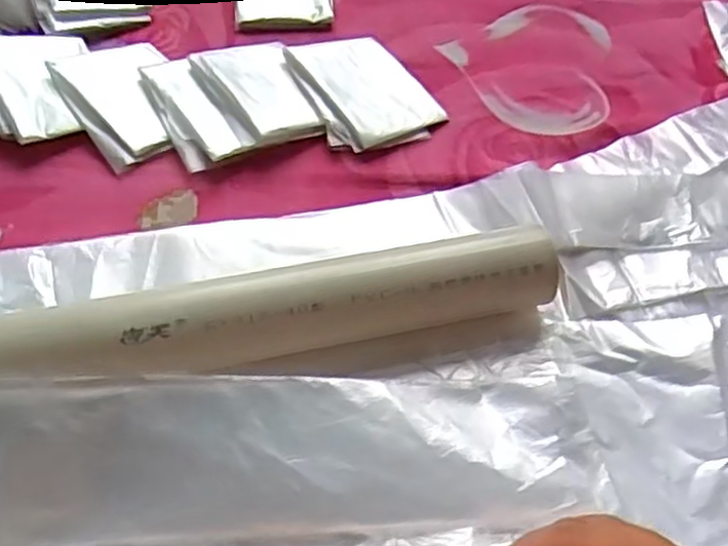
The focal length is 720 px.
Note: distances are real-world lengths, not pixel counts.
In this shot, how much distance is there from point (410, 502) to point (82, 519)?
12.8 centimetres

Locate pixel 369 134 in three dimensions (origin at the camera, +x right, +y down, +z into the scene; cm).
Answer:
(0.3, -7.9, 41.0)

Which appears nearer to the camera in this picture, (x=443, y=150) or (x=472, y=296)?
(x=472, y=296)

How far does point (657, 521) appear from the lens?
29.2cm

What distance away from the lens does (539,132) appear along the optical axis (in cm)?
43.1

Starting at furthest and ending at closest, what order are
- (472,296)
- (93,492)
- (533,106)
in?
1. (533,106)
2. (472,296)
3. (93,492)

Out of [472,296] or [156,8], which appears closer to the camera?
[472,296]

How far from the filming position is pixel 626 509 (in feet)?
0.96

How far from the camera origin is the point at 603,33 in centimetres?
48.5

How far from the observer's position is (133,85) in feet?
1.40

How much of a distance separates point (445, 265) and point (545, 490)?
0.10m

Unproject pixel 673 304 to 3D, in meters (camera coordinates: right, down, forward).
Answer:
(0.153, 0.015, 0.355)

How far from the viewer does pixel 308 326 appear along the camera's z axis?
308 mm

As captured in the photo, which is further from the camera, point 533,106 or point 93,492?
point 533,106

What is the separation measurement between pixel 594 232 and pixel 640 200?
0.124 feet

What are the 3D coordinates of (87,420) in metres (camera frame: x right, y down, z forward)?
(-0.110, 0.059, 0.286)

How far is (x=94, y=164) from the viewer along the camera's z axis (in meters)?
0.40

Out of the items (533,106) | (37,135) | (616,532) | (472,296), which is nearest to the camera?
(616,532)

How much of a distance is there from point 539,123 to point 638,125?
0.06 metres

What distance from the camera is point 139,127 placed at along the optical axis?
0.41 m

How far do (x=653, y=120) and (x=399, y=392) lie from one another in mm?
251

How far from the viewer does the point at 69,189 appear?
388mm

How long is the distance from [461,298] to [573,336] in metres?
0.06
